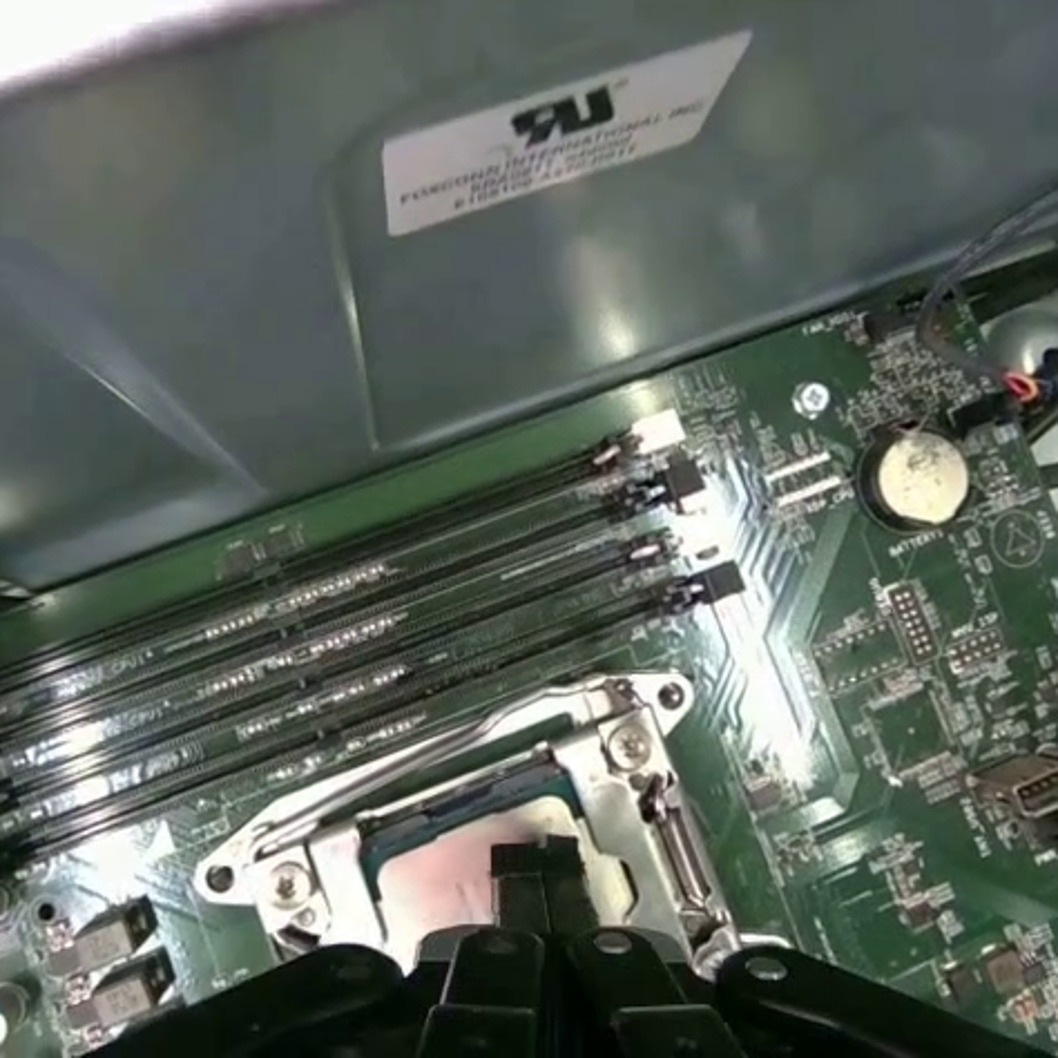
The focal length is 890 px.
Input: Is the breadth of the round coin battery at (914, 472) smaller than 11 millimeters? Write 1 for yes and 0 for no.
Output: 0
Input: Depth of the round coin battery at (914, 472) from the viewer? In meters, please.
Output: 0.183 meters
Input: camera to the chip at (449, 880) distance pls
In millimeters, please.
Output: 165 millimeters
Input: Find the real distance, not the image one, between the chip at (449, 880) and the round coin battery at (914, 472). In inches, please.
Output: 4.9 inches
